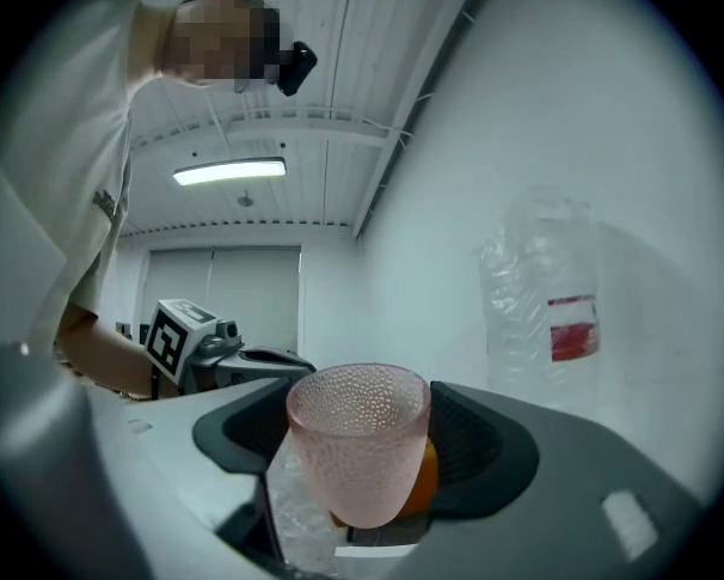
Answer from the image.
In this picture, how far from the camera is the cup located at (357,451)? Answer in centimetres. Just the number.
6
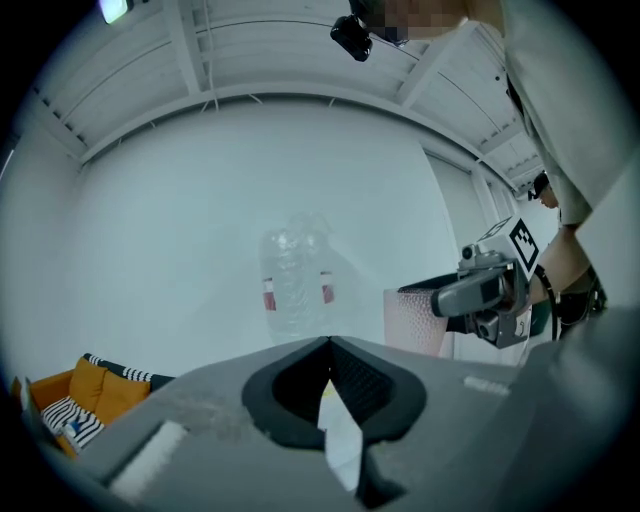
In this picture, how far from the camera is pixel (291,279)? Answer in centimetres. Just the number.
43
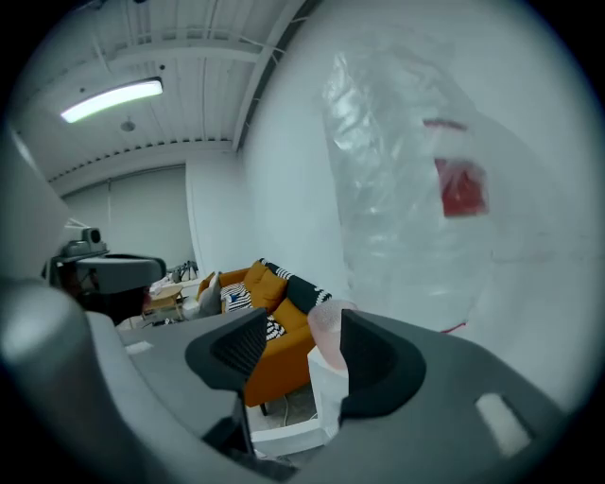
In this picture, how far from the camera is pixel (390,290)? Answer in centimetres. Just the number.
16
